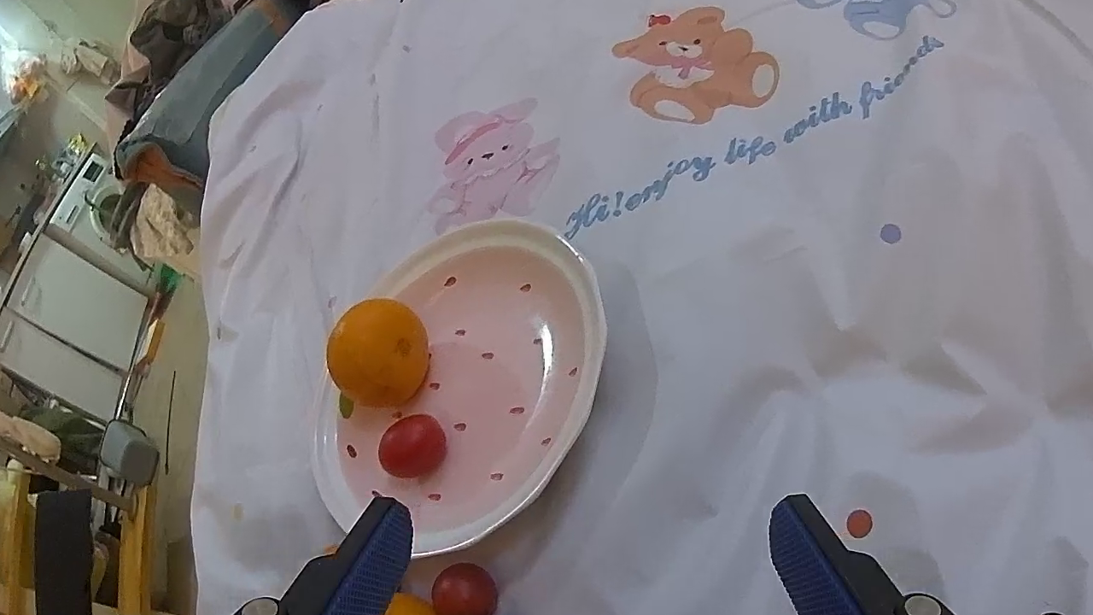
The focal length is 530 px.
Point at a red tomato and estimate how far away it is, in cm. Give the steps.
Location: (414, 443)
Opposite edges: (399, 420), (426, 474)
Span in the image = √((426 - 399)² + (474 - 420)²) = 60 px
Physical span ≈ 3.2 cm
Depth = focal length × physical span / span in the image = 530 × 3.2 / 60 = 28.3 cm
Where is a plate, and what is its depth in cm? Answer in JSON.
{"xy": [505, 297], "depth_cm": 30.8}
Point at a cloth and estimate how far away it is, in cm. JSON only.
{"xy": [950, 262], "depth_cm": 19.2}
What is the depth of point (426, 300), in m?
0.329
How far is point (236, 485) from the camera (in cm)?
30.5
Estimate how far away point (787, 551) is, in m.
0.100
